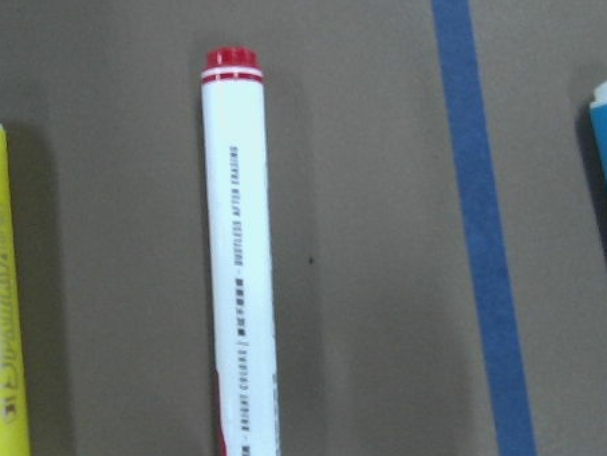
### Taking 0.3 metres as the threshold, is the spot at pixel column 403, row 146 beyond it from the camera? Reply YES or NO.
NO.

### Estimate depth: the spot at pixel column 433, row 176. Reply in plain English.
Measured from the camera, the spot at pixel column 433, row 176 is 0.167 metres away.

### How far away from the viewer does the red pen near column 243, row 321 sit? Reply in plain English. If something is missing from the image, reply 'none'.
The camera is separated from the red pen near column 243, row 321 by 0.153 metres.

